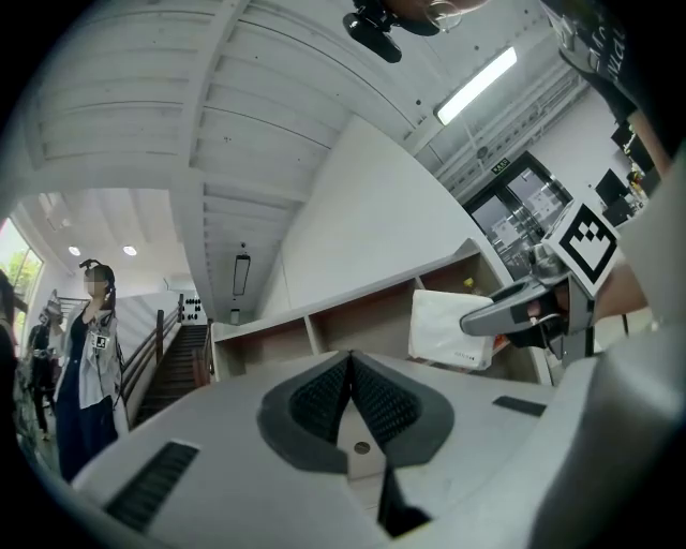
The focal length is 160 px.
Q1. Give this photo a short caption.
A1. Gripper's view of an indoor space

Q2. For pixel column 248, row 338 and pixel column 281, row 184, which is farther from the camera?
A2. Pixel column 281, row 184 lies farther out.

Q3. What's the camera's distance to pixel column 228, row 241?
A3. 6.6 ft or so.

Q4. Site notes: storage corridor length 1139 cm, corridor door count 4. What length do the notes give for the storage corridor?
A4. 1139 cm

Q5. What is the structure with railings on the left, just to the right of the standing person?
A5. It's a staircase with dark railings.

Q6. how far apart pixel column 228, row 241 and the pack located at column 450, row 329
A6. Just about 8.6 ft.

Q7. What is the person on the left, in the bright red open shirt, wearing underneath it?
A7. The open shirt is pale rather than bright red, and it's worn over dark clothing.

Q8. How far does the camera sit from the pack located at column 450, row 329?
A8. Maybe 0.6 ft.

